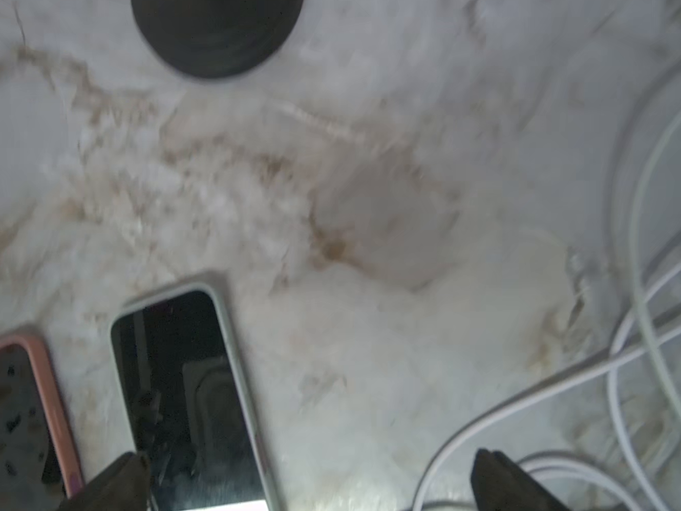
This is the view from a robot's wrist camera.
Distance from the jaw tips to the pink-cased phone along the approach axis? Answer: 7.8 centimetres
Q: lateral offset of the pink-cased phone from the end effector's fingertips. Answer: left: 19.4 centimetres
